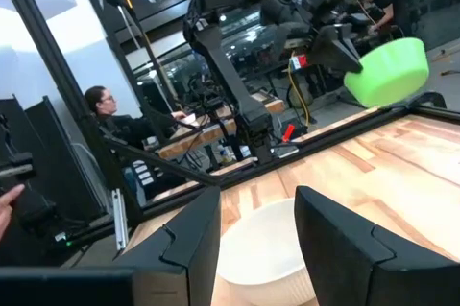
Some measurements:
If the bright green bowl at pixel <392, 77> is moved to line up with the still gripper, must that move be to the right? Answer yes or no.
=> No
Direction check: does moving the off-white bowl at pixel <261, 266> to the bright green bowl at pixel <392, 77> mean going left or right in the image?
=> right
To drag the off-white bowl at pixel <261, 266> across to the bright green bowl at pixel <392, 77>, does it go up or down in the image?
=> up
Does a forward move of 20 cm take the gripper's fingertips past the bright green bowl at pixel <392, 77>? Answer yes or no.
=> No
